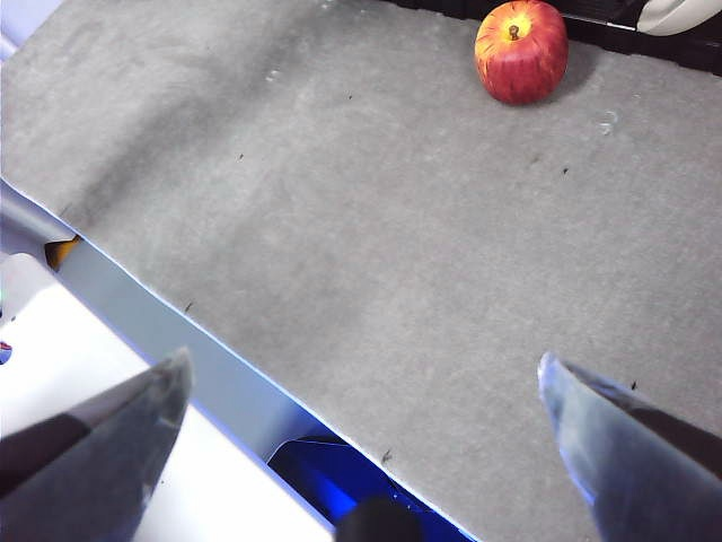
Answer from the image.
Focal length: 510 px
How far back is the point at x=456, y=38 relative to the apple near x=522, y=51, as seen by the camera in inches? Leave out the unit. 4.1
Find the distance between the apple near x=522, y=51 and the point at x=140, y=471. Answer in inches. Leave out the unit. 14.4
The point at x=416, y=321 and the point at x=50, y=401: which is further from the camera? point at x=50, y=401
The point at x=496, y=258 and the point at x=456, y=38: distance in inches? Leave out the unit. 9.0
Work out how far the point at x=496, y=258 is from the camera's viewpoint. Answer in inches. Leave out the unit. 14.7
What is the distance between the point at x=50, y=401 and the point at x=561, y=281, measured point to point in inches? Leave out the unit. 17.0
